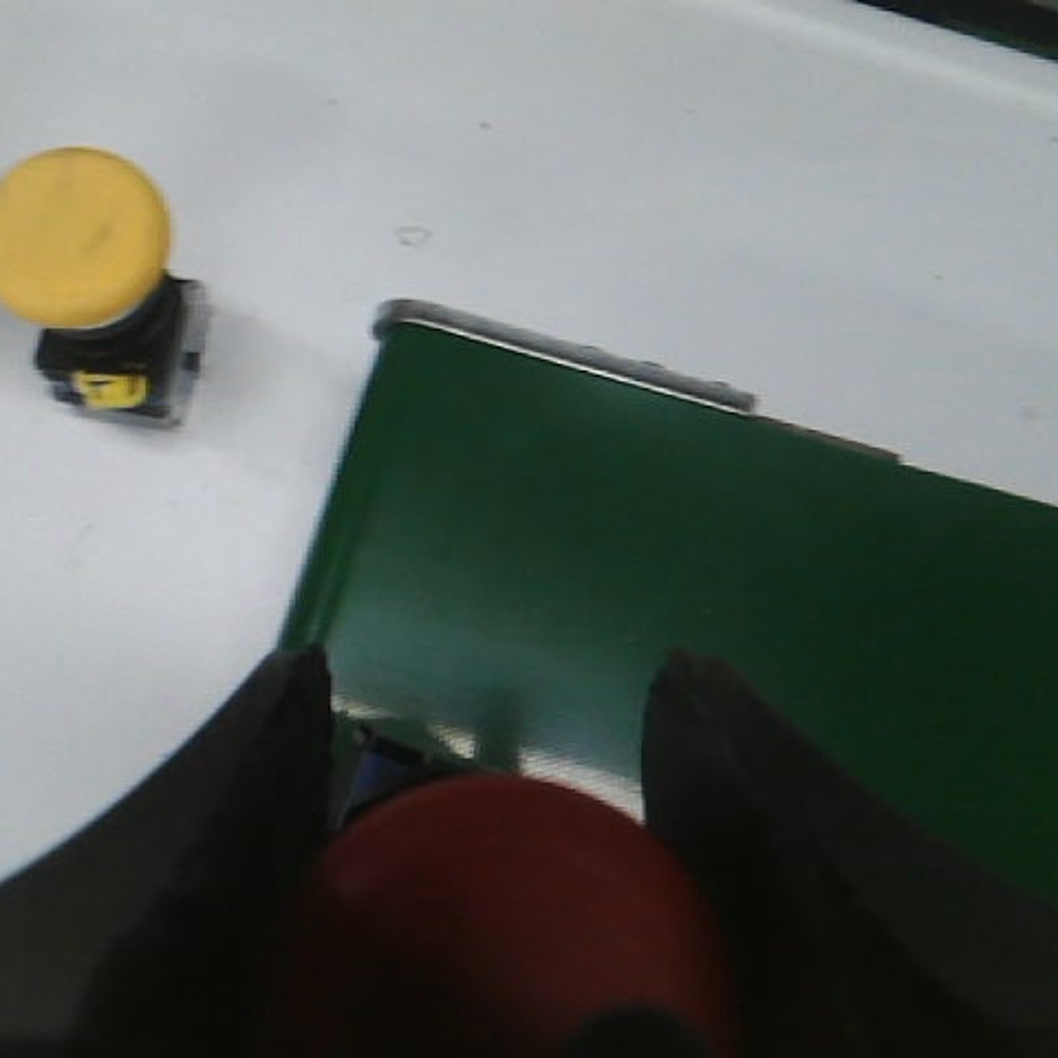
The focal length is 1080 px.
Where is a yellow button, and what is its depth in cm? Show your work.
Location: (73, 225)
Edges: (70, 148), (70, 327)
Size in pixels = 327 - 148 = 179 px
Real size ≈ 3.7 cm
Distance from the camera = focal length · real size / size in pixels = 1080 · 3.7 / 179 = 22.3 cm
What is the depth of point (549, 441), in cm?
21.8
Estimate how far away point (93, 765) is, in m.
0.259
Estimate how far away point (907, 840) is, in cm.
8.4
